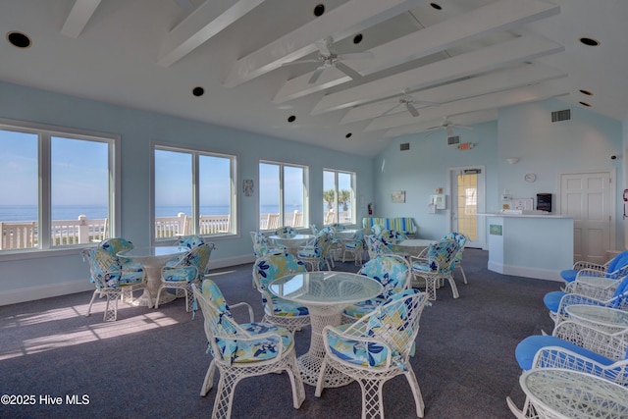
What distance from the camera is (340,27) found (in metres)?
3.65

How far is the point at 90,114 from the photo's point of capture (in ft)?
15.9

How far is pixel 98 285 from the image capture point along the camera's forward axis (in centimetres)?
370

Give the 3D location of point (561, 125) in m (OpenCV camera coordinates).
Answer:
(5.19, -1.77, 6.30)

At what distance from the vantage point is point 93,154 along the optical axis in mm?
5031

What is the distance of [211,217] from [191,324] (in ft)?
11.2

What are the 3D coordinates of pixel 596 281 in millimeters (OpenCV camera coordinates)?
(2798, 710, 2986)

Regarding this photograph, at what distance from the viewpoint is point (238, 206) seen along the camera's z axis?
22.6 feet

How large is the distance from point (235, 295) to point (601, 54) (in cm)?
557

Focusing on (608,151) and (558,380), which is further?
(608,151)

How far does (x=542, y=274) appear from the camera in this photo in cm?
542

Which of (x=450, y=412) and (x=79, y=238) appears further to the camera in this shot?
(x=79, y=238)

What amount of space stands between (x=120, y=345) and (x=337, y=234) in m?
4.77

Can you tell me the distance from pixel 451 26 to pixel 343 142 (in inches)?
206

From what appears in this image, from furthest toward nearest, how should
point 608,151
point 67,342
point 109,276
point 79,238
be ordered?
point 608,151
point 79,238
point 109,276
point 67,342

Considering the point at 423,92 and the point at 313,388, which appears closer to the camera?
the point at 313,388

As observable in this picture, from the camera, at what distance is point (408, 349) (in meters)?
1.82

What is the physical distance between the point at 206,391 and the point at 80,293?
3751 millimetres

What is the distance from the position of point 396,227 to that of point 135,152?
7560 millimetres

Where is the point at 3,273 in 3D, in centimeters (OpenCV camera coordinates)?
(-428, 88, 415)

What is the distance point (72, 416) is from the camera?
6.55ft

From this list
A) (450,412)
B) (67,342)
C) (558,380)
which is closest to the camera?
(558,380)

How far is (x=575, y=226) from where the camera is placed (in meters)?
6.38
